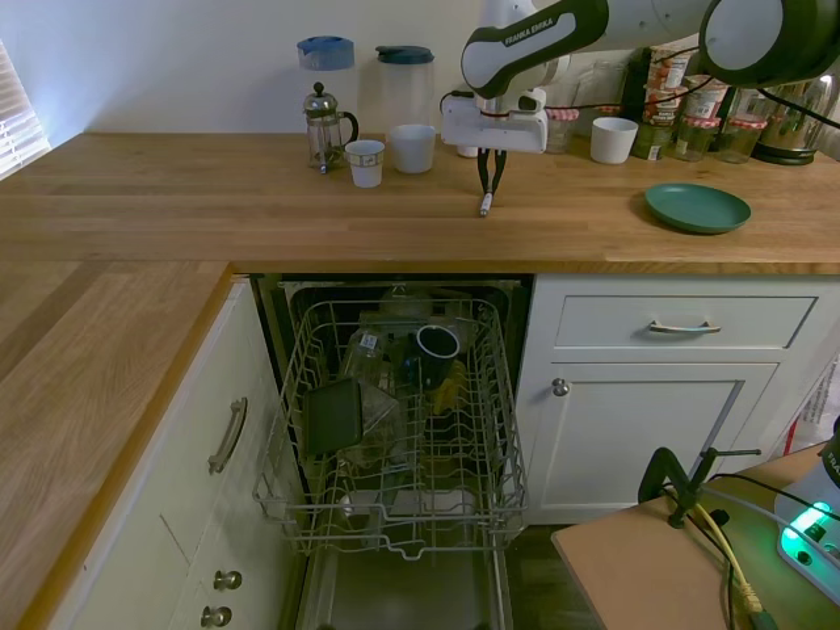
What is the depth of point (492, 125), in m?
0.958
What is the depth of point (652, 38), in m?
0.624
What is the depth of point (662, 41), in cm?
62.9
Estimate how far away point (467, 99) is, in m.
0.956
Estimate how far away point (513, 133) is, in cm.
95.3
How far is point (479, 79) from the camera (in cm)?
77.3
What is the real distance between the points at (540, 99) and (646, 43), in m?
0.275
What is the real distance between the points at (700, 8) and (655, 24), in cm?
5.1
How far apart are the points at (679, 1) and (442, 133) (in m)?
0.489
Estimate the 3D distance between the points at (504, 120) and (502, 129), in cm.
1.7
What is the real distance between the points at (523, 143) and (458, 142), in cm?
12.2
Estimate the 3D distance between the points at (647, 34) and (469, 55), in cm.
25.5
